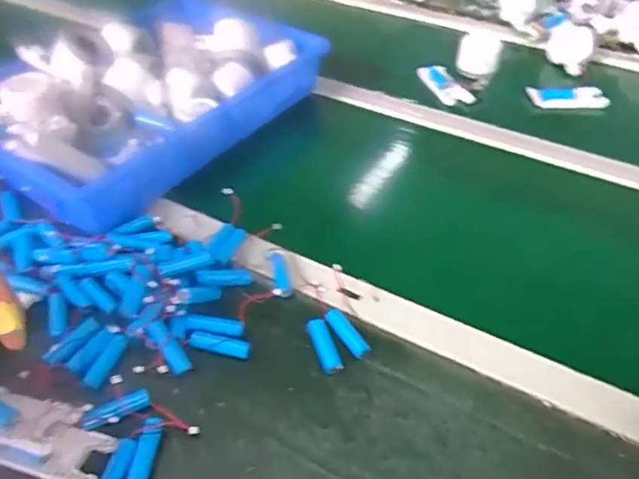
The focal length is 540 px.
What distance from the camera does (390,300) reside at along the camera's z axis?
0.52m

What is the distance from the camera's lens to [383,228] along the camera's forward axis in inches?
31.20

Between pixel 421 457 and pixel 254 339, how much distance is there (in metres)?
0.17

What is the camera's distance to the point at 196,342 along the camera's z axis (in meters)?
0.47

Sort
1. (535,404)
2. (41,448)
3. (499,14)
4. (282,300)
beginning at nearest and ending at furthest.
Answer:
(41,448), (535,404), (282,300), (499,14)

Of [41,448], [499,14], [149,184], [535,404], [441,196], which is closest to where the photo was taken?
[41,448]

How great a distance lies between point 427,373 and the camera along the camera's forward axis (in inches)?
18.36

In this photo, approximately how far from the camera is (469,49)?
0.83 meters

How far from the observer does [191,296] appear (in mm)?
484

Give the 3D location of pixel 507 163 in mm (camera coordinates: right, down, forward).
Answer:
(247, -101, 716)

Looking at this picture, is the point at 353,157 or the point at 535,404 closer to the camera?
the point at 535,404

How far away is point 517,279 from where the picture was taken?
796 millimetres

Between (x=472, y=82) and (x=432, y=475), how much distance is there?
603 mm

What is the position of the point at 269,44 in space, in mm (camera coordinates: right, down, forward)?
(-68, -266, 742)

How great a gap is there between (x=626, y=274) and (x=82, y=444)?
27.32 inches

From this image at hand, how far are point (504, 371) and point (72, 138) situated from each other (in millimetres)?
505

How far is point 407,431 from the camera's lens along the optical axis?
427 millimetres

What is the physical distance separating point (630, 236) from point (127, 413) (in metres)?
0.65

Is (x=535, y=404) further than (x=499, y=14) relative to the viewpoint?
No

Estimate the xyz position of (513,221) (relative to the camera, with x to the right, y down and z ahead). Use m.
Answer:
(0.269, -0.025, 0.755)

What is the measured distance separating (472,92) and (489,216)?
19.9 centimetres

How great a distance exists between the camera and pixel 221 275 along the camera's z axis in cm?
51.8

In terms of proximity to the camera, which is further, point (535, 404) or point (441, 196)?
point (441, 196)
